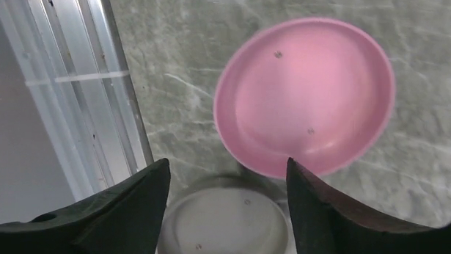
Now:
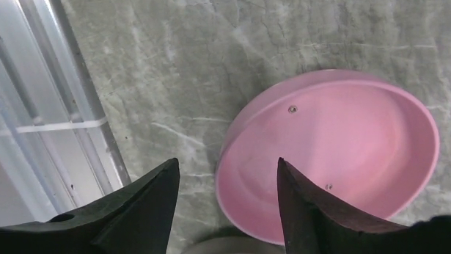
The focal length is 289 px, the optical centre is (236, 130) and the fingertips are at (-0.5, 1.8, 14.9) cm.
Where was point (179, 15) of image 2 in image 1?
out of view
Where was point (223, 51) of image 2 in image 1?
[225, 11]
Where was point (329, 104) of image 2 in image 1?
[310, 52]
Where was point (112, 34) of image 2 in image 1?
out of view
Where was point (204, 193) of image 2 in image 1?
[206, 139]
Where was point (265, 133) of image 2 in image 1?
[257, 79]
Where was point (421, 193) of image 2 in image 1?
[390, 140]
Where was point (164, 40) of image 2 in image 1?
[179, 1]
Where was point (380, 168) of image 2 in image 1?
[353, 113]
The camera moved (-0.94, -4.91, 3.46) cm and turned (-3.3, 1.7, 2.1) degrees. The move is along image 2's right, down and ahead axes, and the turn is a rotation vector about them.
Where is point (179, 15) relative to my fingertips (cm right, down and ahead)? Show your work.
In image 1: out of view, so can't triangulate
Estimated depth ≈ 14.9 cm
Right of the camera = (x − centre x) × depth ÷ focal length = (179 − 236) × 14.9 ÷ 289 = -2.9 cm
Down from the camera = (y − centre y) × depth ÷ focal length = (15 − 130) × 14.9 ÷ 289 = -5.9 cm
From the fingertips = (right, down, depth) − fingertips = (-2.9, -5.9, 14.9) − (-0.5, 1.8, 14.9) = (-2.4, -7.7, 0.0) cm
Would the fingertips close on that exact spot? no
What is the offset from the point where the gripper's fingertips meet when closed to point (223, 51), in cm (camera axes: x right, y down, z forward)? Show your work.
In image 1: (225, 11)
Lens distortion: small
Corrected for the turn = (225, 11) rotated by (3.3, -1.7, -2.1) degrees = (211, -9)
Shift in y = -9 − 51 = -60 px
Pixels from centre = -9 − 130 = -139 px
Depth = (focal length × move down − pixels from centre × move ahead) ÷ shift = (289 × (-4.91) − (-139) × 3.46) ÷ (-60) = (-1418.99 − (-480.94)) ÷ (-60) = -938.05 ÷ (-60) = 15.6 cm
Right of the camera = (x − centre x) × depth ÷ focal length = (223 − 236) × 15.6 ÷ 289 = -0.7 cm
Down from the camera = (y − centre y) × depth ÷ focal length = (51 − 130) × 15.6 ÷ 289 = -4.3 cm
From the fingertips = (right, down, depth) − fingertips = (-0.7, -4.3, 15.6) − (-0.5, 1.8, 14.9) = (-0.2, -6.1, 0.7) cm
Would the fingertips close on that exact spot? no
